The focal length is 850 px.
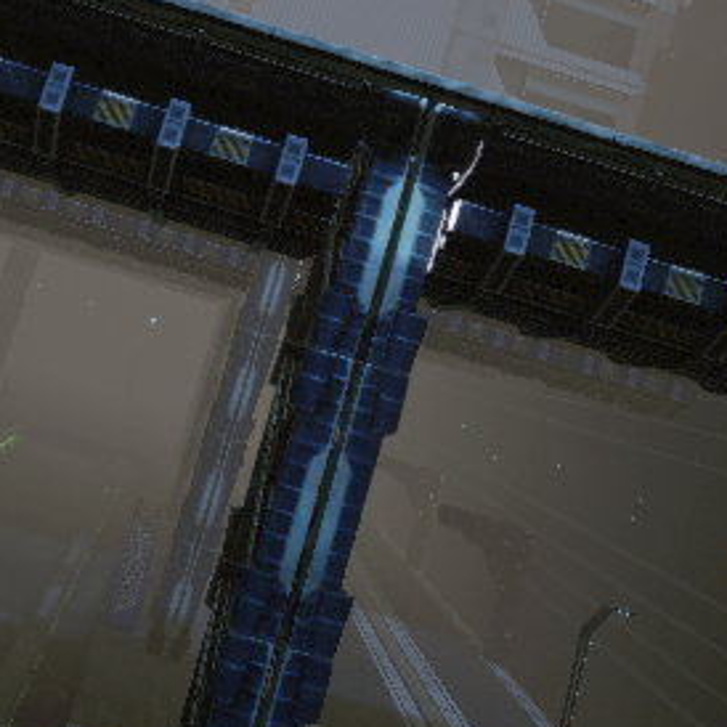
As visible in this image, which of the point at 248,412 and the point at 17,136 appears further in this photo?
the point at 248,412

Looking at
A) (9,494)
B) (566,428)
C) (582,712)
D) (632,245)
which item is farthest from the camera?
(9,494)

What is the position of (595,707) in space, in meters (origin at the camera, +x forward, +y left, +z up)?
(28.66, -6.59, -9.76)

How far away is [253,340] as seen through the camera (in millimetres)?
23986

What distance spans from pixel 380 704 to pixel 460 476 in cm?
1828

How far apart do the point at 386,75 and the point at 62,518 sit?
33.1 meters

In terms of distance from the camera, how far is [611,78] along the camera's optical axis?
52.2 m

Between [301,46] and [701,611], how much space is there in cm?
2049

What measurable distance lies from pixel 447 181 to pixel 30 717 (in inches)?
684

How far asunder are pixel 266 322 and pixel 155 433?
40423mm

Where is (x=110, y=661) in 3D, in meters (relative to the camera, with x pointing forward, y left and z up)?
(22.74, 6.60, -7.41)

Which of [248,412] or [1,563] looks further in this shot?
[1,563]

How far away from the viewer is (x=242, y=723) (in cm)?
931

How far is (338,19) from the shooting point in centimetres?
4879

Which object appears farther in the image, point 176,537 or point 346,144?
point 176,537

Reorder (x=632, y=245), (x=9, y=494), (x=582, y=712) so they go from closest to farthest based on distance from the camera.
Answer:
(x=632, y=245) → (x=582, y=712) → (x=9, y=494)

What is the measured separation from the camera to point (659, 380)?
1039 inches

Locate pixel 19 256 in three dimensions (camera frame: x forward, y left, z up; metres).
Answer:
(52.98, 22.59, 7.08)

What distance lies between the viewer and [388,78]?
29.4 ft

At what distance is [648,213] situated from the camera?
31.8 feet

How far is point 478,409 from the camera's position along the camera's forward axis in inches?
1721

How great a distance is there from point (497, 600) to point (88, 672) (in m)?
17.4

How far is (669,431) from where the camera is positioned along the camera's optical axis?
90.5 feet
